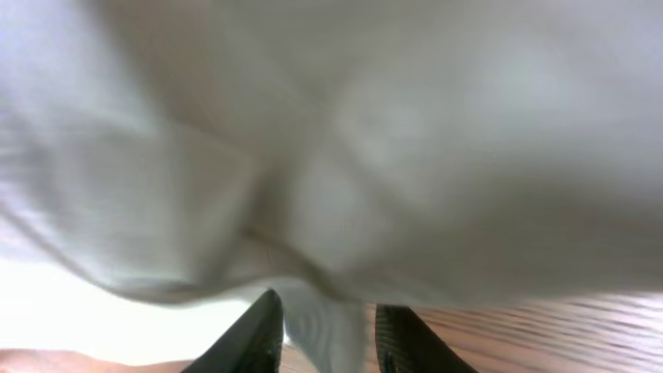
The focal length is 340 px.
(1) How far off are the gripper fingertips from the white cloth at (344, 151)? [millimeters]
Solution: roughly 44 mm
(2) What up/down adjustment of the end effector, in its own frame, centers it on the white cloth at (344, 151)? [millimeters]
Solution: up by 42 mm
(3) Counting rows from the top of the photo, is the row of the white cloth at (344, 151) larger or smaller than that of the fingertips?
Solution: smaller
